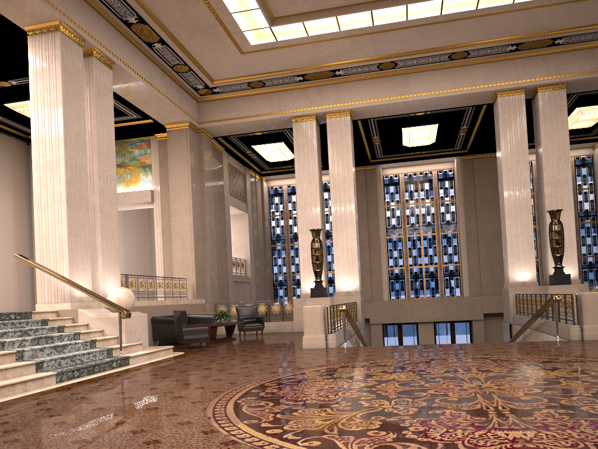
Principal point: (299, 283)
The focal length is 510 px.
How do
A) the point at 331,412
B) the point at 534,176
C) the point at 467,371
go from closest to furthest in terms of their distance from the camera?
the point at 331,412 → the point at 467,371 → the point at 534,176

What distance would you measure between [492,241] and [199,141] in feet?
39.3

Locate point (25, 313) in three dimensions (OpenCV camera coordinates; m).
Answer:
(-4.64, 0.51, 8.74)

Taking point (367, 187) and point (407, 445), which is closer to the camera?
point (407, 445)

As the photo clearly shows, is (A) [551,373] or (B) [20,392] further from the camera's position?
(B) [20,392]

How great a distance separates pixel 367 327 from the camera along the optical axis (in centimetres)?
2172

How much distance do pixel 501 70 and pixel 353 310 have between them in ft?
25.1

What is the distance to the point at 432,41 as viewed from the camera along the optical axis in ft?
42.9

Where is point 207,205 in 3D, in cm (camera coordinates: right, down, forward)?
(-284, -241, 1591)

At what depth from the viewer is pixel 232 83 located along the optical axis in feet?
48.6

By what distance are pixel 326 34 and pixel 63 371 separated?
991 centimetres

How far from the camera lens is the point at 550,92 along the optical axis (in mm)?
13838

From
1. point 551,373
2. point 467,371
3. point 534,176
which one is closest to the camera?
point 551,373

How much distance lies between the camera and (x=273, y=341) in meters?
11.8

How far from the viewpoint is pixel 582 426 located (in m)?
3.44

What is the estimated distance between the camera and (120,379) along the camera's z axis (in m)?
6.85

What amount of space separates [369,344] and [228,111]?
11.1 m

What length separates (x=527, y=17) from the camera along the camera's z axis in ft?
39.9

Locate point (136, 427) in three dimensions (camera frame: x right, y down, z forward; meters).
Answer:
(-1.28, 1.13, 4.05)

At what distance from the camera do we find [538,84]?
13780 mm

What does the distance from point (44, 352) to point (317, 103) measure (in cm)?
1071

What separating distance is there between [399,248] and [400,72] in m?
8.69

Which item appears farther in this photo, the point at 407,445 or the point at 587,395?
the point at 587,395
